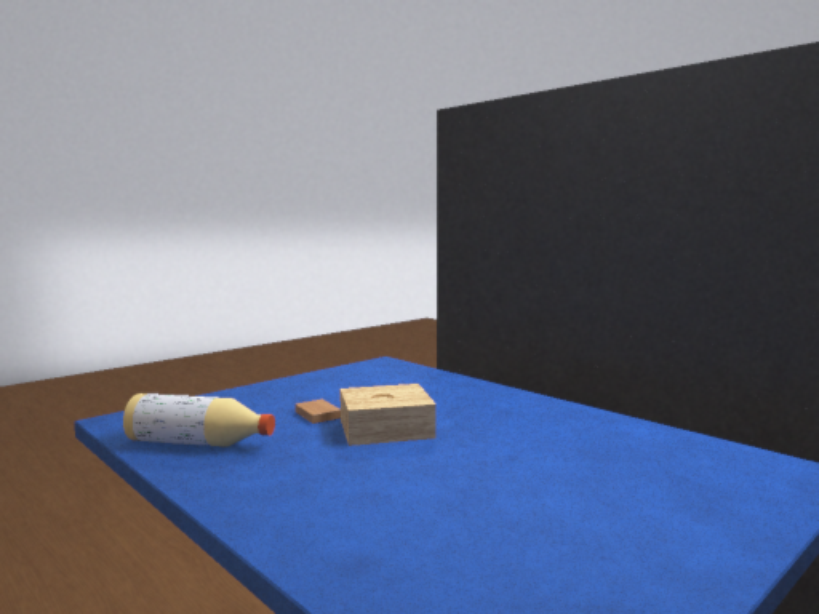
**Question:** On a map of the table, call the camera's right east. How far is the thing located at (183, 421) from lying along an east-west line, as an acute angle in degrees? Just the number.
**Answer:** 11

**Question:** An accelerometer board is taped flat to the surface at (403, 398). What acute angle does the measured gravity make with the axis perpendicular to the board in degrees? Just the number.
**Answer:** 1

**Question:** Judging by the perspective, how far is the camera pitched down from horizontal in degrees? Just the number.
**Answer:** 8

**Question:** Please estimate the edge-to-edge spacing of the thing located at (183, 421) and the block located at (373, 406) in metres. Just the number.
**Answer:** 0.103

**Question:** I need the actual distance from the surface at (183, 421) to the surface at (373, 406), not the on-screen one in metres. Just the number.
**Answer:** 0.268

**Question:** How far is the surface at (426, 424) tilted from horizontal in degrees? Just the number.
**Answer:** 90

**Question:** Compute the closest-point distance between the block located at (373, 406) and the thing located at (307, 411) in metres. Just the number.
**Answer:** 0.010

